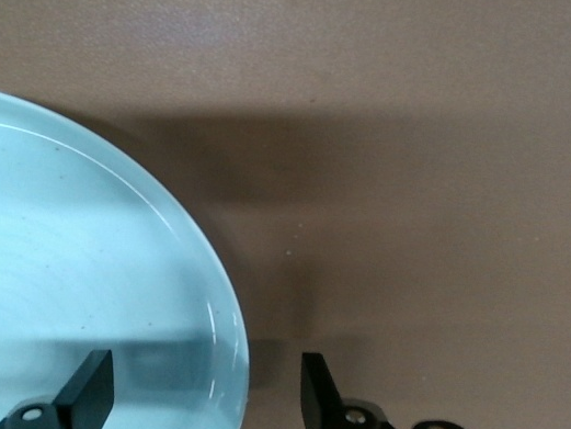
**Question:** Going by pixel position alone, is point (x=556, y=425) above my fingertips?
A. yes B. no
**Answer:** B

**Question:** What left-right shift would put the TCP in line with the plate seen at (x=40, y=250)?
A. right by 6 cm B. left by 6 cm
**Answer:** B

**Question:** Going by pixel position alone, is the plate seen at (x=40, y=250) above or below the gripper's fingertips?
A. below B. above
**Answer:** B

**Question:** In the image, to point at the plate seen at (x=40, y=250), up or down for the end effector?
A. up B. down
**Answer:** A

